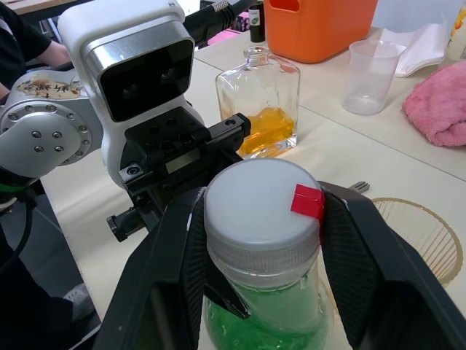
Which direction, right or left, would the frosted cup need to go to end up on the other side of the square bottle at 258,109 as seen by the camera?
left

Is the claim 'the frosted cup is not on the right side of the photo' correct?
no

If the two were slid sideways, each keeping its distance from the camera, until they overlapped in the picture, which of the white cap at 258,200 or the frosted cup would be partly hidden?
the frosted cup

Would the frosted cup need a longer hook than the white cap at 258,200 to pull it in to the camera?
yes

